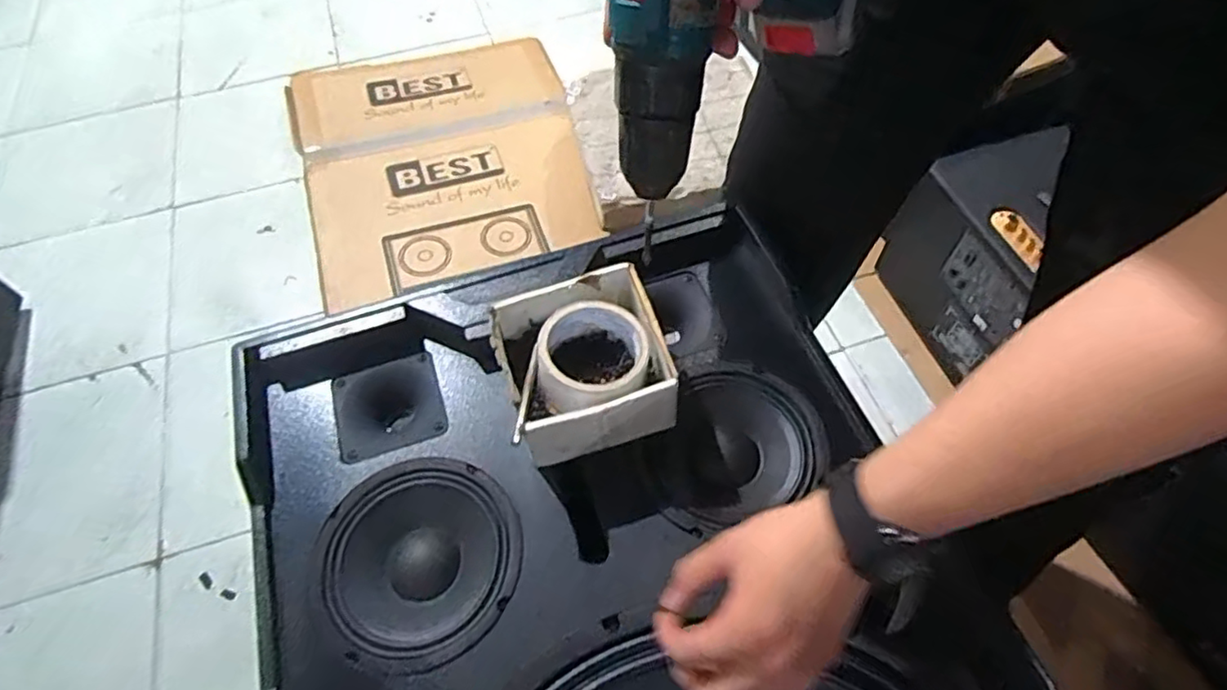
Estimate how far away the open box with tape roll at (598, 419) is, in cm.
55.4
